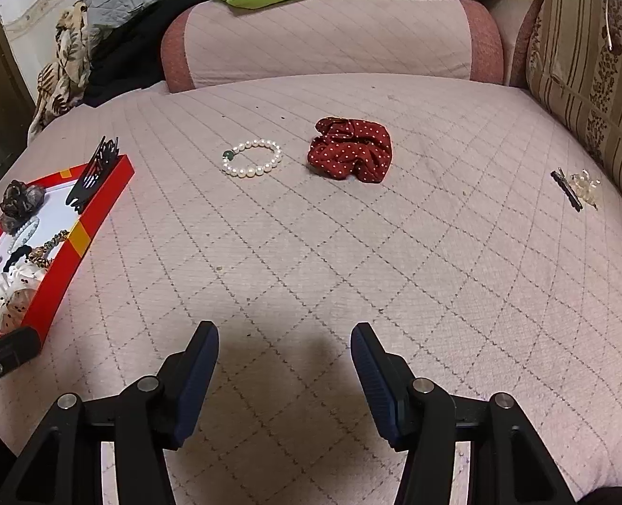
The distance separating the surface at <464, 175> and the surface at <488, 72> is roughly 43.5cm.
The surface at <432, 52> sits 45.2cm from the camera.
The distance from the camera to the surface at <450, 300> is 18.0cm.
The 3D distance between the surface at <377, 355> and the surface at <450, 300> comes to 11.2cm.
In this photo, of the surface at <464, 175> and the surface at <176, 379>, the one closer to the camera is the surface at <176, 379>.
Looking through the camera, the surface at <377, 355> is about 9.4cm away.
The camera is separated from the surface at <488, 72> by 45.5cm.
